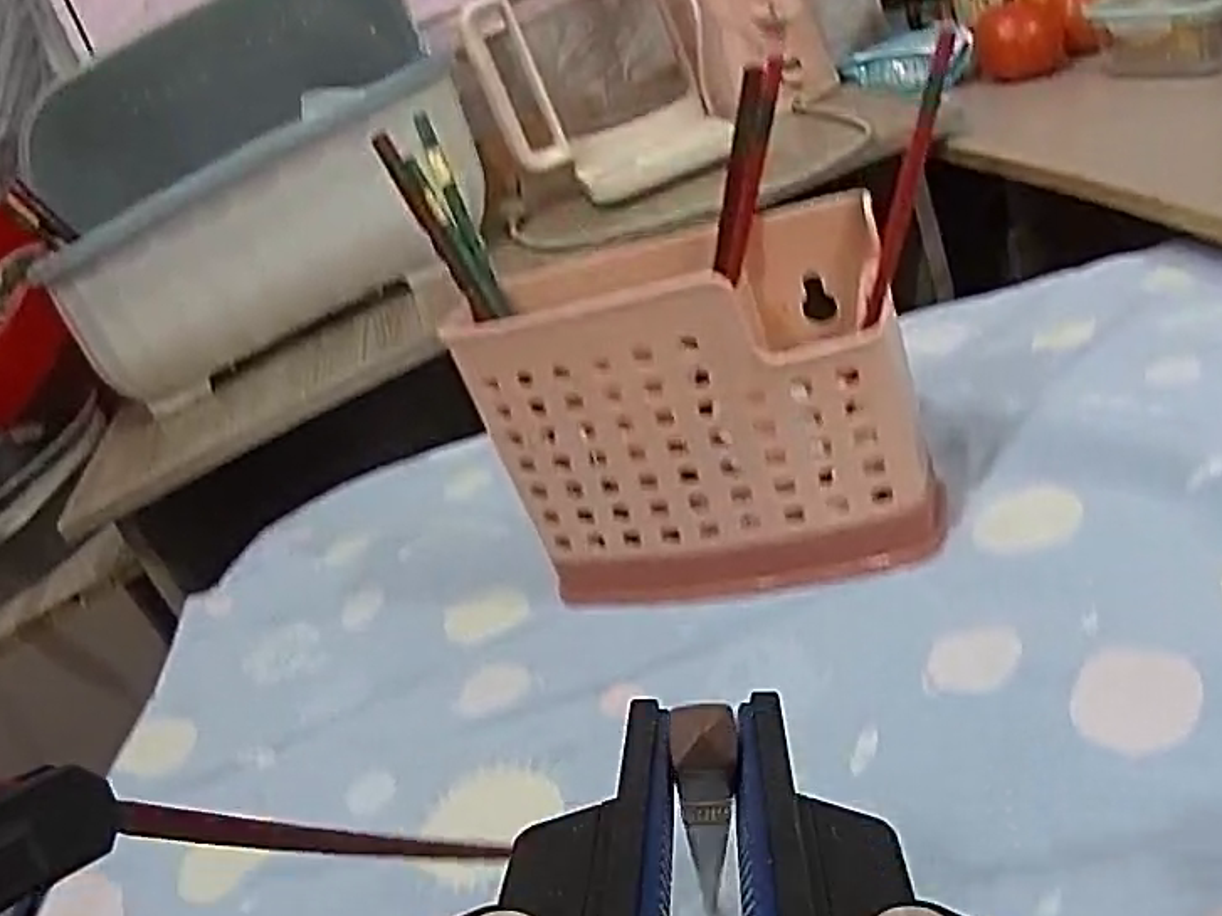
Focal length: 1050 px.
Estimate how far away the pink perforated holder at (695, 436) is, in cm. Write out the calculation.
Actual size ≈ 16.3 cm
Edges: (649, 241), (726, 595)
Size in the image = sqrt((726 - 649)^2 + (595 - 241)^2) = 362 px
Distance from the camera = focal length * actual size / size in the image = 1050 * 16.3 / 362 = 47.3 cm
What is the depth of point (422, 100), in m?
0.800
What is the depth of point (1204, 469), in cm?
41.0
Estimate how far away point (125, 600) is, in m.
0.814
